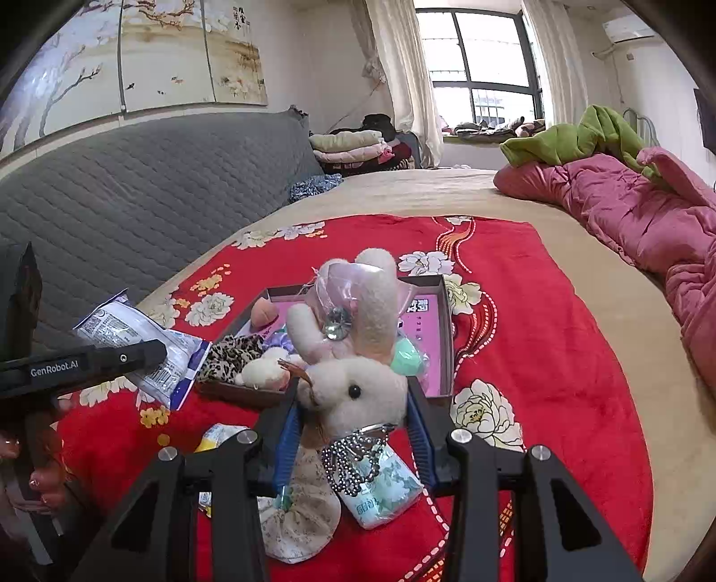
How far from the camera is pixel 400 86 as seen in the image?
188.5 centimetres

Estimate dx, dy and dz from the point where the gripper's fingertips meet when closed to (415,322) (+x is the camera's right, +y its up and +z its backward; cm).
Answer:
(7.7, 2.5, -22.3)

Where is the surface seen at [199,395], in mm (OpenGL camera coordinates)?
(-193, -101, -291)

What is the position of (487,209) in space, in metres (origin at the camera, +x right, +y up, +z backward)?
(0.408, 0.319, -0.732)

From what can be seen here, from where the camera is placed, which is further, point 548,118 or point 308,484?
point 548,118

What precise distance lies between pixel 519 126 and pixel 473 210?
2375 millimetres

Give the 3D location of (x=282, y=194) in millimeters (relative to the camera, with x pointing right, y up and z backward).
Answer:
(-377, 615, -1299)

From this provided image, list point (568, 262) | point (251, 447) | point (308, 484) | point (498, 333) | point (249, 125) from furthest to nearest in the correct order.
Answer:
point (249, 125) > point (568, 262) > point (498, 333) > point (308, 484) > point (251, 447)

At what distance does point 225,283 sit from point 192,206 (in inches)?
18.62

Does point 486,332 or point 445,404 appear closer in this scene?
point 445,404

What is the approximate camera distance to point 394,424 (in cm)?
9.7

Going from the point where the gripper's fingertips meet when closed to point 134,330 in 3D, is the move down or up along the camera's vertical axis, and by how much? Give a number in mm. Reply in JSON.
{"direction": "up", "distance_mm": 24}

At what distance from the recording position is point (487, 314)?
33.6 centimetres

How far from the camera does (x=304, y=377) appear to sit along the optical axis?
102 mm

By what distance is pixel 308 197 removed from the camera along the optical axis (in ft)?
4.116

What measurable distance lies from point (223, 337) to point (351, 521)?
30.0 cm

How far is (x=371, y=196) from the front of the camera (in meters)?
1.040

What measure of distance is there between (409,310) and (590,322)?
26.7 cm

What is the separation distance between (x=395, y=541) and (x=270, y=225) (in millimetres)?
961

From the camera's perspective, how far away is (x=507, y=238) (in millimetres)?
501

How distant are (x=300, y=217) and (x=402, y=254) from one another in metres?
0.542

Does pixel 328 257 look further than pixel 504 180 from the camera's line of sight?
No

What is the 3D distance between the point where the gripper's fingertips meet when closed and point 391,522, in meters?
0.126

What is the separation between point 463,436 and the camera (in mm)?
74

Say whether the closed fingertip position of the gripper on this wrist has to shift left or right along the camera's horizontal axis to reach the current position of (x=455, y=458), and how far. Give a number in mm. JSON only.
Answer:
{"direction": "right", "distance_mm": 29}

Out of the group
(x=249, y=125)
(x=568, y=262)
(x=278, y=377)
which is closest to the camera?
(x=278, y=377)

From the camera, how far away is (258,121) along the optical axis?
3.730 ft
